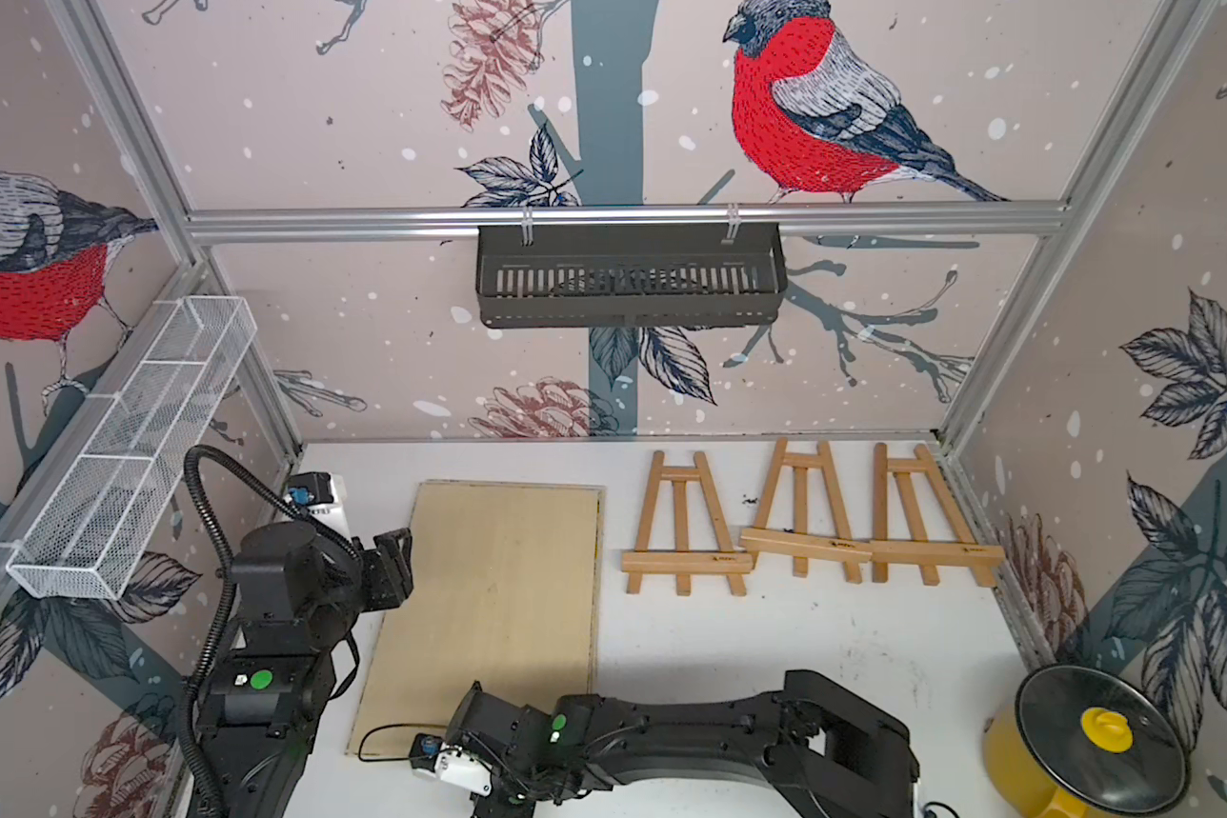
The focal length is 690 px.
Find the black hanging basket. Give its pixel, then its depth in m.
(525, 282), 0.953 m
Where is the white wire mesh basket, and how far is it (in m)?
(80, 543), 0.707 m
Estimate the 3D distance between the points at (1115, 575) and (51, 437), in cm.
124.3
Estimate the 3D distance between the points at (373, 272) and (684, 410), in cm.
56.0
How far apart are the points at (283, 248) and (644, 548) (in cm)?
69.6
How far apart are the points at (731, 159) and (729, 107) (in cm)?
6.2
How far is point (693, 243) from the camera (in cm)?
94.8
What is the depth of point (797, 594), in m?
1.05
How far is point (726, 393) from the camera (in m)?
1.21
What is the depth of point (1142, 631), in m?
0.82
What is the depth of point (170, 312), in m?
0.89
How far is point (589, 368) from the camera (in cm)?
116.4
